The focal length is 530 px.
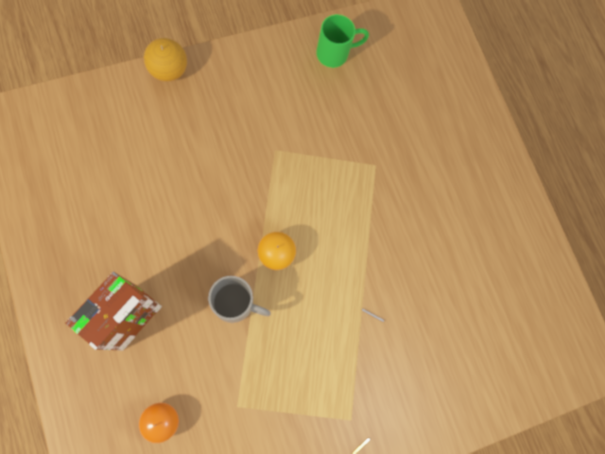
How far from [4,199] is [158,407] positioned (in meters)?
0.484

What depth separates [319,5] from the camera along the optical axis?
1.855 metres

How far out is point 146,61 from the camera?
102.3 cm

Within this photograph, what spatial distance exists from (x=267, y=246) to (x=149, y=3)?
1242 millimetres

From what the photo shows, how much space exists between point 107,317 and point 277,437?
0.370 meters

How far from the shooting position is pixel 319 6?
1.854 m

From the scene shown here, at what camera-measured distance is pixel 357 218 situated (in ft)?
3.428

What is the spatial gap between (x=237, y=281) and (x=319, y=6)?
1.269m

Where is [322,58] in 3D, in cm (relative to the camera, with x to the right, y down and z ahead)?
(4.2, -34.9, 109.7)

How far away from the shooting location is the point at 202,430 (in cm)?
93.0

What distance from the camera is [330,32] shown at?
110.5 centimetres

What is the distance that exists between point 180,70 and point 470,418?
858 millimetres

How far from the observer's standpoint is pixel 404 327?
3.290ft

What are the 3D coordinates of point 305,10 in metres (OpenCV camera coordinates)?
(0.012, -0.751, 1.844)

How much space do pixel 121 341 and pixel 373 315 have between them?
0.451 meters

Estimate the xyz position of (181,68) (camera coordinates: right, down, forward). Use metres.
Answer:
(-0.235, -0.309, 1.037)

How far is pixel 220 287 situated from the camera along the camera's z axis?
0.971 metres

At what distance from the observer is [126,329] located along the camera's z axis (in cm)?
86.2
